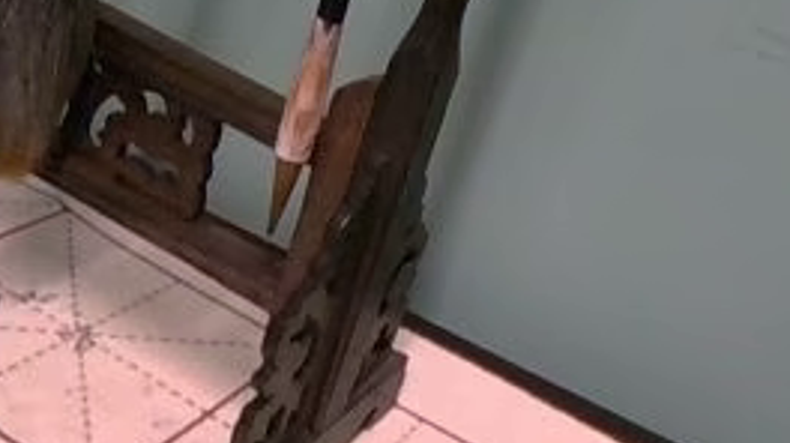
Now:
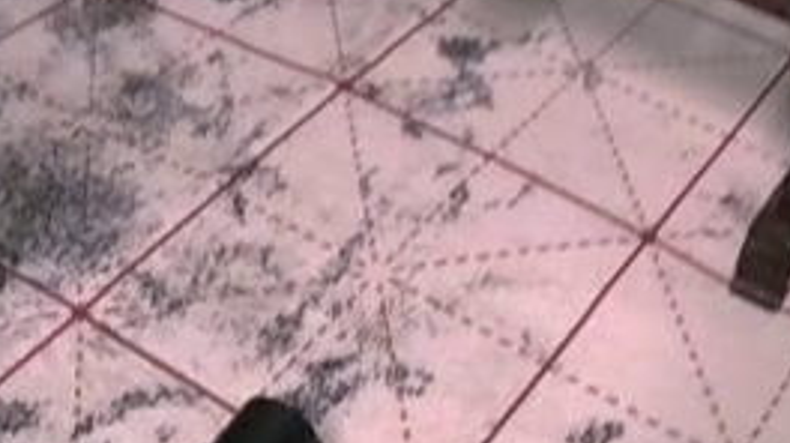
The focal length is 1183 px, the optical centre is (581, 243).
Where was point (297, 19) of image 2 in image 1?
out of view
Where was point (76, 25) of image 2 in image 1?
out of view
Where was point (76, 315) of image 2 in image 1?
out of view
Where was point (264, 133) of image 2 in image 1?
out of view
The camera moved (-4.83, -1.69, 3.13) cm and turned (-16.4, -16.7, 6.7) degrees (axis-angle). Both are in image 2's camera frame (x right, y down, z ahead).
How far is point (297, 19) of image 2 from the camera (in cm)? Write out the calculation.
Same point in image 1: out of view, so can't triangulate
Depth ≈ 36.8 cm
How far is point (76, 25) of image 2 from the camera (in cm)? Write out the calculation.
Same point in image 1: out of view, so can't triangulate
Depth ≈ 36.0 cm
